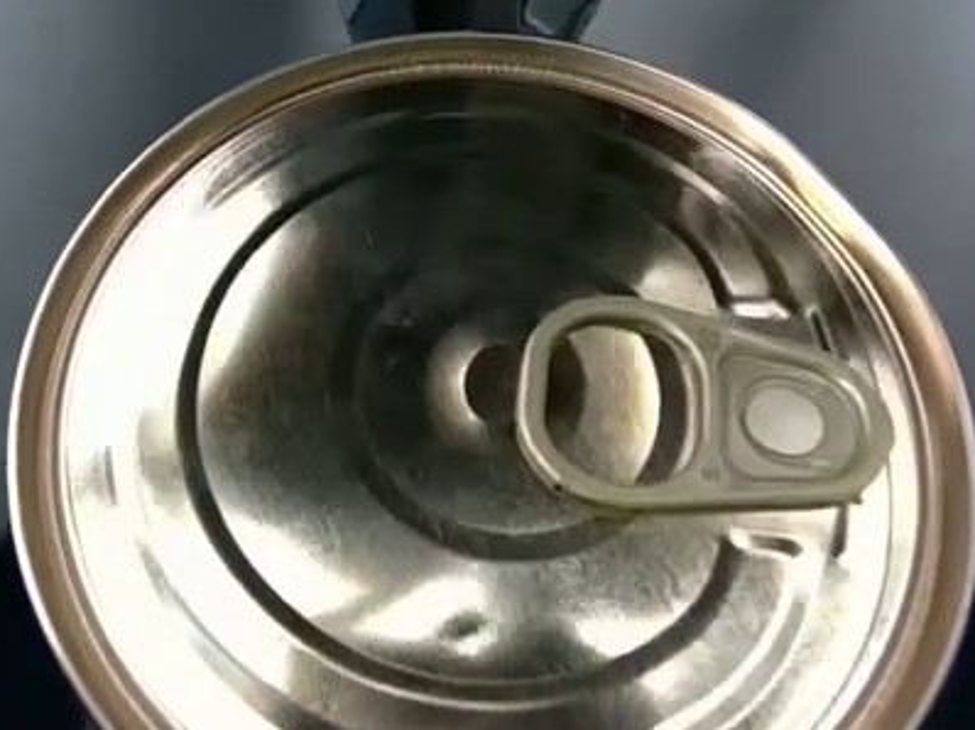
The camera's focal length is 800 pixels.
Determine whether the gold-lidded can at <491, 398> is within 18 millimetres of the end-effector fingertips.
No
